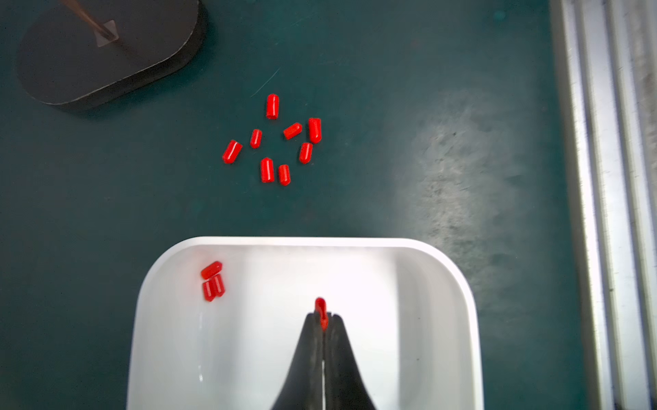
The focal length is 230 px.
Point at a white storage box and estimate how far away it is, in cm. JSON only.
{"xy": [210, 357], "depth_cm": 21.8}
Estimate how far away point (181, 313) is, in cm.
20.0
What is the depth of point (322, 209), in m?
0.234
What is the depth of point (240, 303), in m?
0.224
